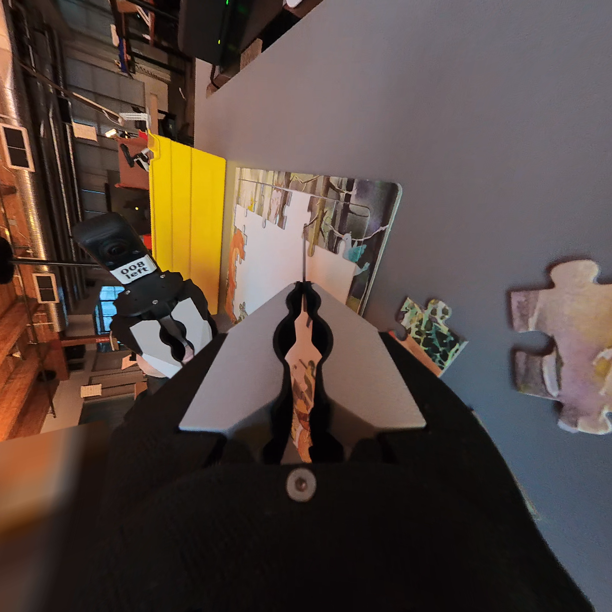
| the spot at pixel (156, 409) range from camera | 7 cm |
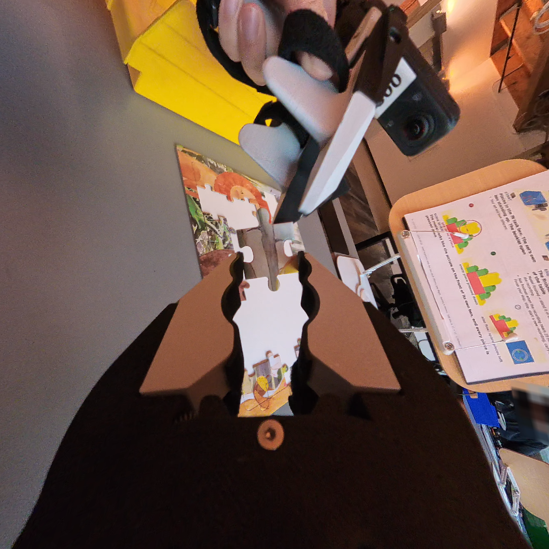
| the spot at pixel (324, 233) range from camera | 51 cm |
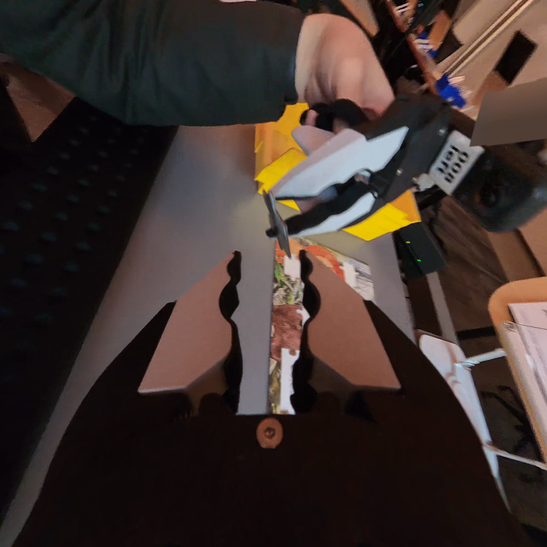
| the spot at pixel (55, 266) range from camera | 18 cm |
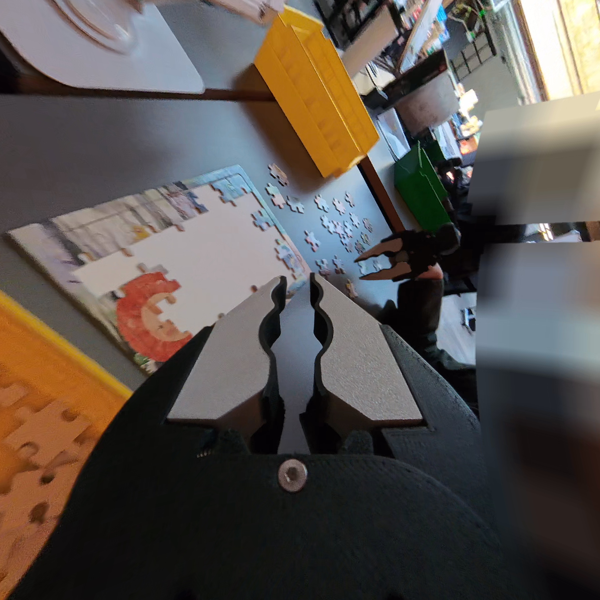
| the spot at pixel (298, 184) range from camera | 51 cm |
